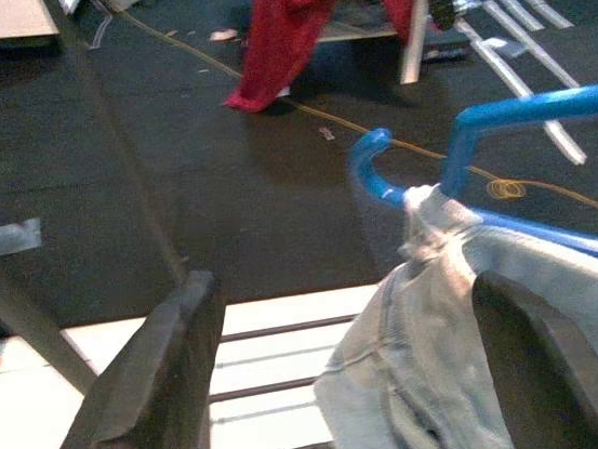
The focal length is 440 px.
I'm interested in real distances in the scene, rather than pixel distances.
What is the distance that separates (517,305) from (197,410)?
0.06 meters

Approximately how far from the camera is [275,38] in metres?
1.20

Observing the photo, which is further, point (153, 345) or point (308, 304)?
point (308, 304)

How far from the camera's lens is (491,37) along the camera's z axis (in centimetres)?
170.1

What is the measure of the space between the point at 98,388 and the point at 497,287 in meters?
0.08

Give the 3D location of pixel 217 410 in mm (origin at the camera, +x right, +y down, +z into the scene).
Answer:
(-150, 346, 811)

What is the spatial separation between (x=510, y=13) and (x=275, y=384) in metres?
1.82

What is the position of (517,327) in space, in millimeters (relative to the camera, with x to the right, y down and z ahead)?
(42, 20, 83)

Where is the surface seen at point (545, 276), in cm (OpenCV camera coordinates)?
(6.4, 1.3, 11.1)

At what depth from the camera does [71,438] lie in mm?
64

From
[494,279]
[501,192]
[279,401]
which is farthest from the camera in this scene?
[501,192]

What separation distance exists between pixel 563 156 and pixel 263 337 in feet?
3.28

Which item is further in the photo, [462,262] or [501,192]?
[501,192]

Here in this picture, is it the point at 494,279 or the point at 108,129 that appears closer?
the point at 494,279

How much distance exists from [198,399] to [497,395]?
0.207ft

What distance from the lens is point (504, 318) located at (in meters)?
0.09

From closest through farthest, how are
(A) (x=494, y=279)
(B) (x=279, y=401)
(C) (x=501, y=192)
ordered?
(A) (x=494, y=279), (B) (x=279, y=401), (C) (x=501, y=192)

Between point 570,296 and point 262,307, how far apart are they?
0.87m

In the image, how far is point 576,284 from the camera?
11.1 cm

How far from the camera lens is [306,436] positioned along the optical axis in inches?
30.50

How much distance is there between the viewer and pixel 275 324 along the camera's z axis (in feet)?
3.03

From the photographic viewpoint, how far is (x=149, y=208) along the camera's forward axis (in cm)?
59.1

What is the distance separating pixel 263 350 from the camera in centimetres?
88.2
